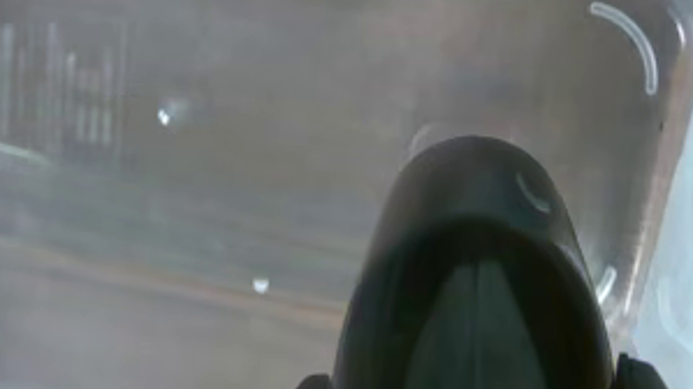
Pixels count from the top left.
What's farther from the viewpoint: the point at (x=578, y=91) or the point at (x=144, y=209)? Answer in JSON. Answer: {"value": "point at (x=144, y=209)"}
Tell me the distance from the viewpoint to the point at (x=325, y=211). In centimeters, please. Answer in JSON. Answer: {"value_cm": 24.0}
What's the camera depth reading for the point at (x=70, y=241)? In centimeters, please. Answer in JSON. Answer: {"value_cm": 26.1}
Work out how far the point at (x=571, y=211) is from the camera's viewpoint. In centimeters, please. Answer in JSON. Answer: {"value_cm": 22.5}
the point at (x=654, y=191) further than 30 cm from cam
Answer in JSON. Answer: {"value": false}
